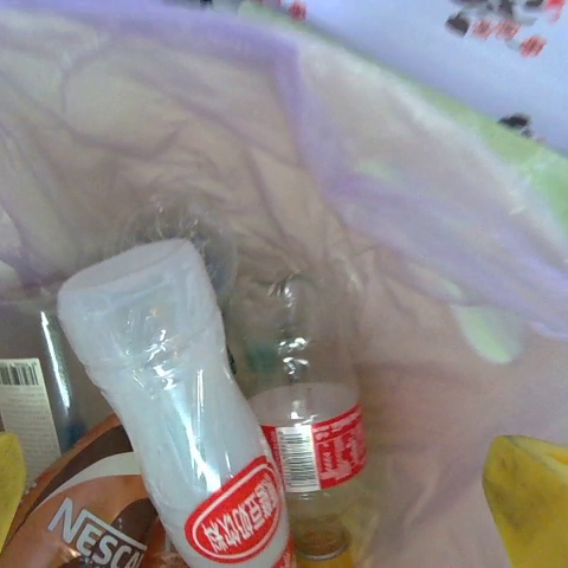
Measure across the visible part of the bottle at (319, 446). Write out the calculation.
Real span ≈ 13.2 cm
Edges: (266, 283), (350, 541)
Span in the image = √((350 - 266)² + (541 - 283)²) = 271 px
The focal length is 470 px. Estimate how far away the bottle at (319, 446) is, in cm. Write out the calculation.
Depth = focal length · real span / span in the image = 470 · 13.2 / 271 = 22.9 cm
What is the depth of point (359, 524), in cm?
22.6
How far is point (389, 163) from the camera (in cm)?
13.7
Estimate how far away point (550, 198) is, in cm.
51.0
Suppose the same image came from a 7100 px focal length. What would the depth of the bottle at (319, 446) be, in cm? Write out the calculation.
Depth = focal length · real span / span in the image = 7100 · 13.2 / 271 = 345.8 cm
